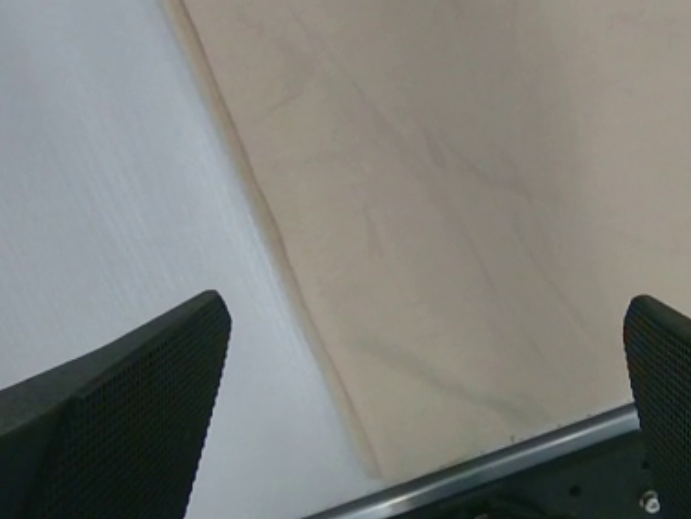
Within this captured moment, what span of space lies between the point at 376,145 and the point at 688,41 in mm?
151

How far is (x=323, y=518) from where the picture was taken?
14.63 inches

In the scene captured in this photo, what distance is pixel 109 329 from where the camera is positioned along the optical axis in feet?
1.117

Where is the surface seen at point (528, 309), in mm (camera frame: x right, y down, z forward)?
(89, 24, 341)

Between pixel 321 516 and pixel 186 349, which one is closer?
pixel 186 349

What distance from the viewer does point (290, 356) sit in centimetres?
34.6

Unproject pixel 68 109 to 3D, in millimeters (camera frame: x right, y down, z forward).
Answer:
(-116, -64, 312)

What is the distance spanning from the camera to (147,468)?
115mm

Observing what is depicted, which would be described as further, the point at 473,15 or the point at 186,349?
the point at 473,15

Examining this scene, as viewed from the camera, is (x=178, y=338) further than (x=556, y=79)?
No

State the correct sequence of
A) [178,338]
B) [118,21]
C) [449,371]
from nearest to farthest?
1. [178,338]
2. [118,21]
3. [449,371]

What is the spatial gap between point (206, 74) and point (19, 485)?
0.250 metres

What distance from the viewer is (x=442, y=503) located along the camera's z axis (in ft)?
1.211

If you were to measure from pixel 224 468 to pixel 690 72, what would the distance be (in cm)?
29.1

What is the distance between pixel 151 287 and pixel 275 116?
9.6 cm

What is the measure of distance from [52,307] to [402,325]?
0.518 ft

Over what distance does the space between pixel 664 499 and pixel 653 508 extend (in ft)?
0.959

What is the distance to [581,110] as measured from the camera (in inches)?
12.39

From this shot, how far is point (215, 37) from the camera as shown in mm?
303

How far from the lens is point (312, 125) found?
12.37 inches

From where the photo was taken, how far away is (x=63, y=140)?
12.43 inches

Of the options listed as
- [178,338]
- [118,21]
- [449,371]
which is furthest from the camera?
[449,371]

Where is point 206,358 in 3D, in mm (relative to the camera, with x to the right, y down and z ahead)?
(-26, 19, 143)
